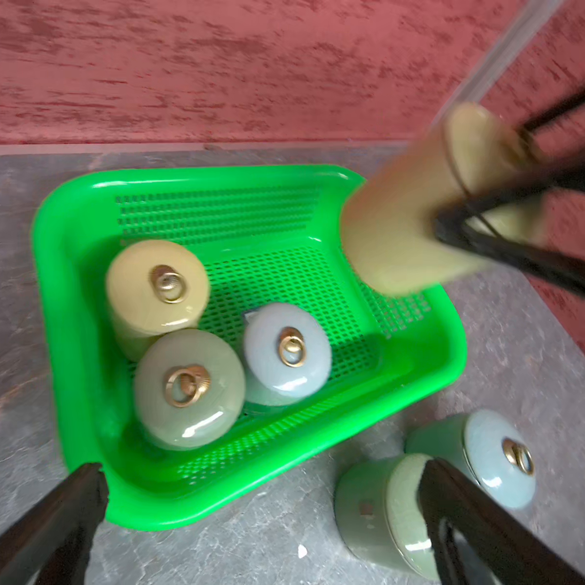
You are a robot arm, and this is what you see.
<question>In a horizontally flipped copy of this photo, is the olive jar to the right or left of the tea canister?</question>
<answer>right</answer>
<question>Which way would a fan aimed from the olive jar at the tea canister push the air, right or left as seen by the camera?</question>
<answer>right</answer>
<question>Zoomed in at the top of this image and scrolling down, which of the tea canister or the olive jar comes into view first?</question>
<answer>the tea canister</answer>
<question>In a NumPy image array indexed as img[row, col] with row 0 at the top, is the row index of the olive jar smaller than that of the tea canister?</question>
<answer>no</answer>
